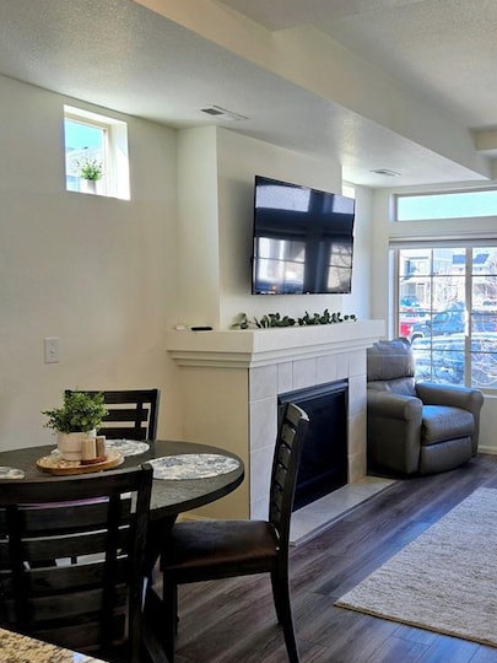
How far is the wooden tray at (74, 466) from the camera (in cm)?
251.4
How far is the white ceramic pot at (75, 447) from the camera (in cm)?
253.5
